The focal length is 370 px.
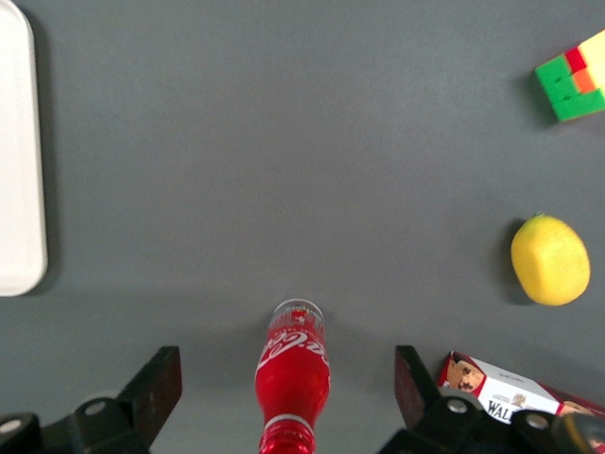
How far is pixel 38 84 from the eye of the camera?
32.6 cm

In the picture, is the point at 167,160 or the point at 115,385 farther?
the point at 115,385

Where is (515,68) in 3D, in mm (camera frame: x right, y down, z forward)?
(194, -148, 335)

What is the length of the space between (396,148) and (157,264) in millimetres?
251

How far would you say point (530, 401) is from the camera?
32.8cm

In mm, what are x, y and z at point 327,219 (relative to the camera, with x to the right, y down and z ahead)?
(19, -7, 345)

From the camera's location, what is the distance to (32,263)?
33.8 centimetres

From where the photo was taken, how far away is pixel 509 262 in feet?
1.161

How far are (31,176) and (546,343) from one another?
523 mm

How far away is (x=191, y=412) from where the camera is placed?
362 mm

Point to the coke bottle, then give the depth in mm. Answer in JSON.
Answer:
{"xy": [292, 374], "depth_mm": 225}

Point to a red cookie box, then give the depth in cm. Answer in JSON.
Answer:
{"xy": [515, 390], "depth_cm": 32.7}

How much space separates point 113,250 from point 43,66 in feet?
0.576

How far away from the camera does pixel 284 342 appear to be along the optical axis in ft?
0.838

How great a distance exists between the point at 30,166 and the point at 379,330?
36.1 centimetres

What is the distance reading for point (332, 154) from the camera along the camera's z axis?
1.111ft

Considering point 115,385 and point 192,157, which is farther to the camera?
point 115,385

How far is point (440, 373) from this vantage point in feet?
1.195

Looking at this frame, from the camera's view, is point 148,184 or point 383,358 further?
point 383,358
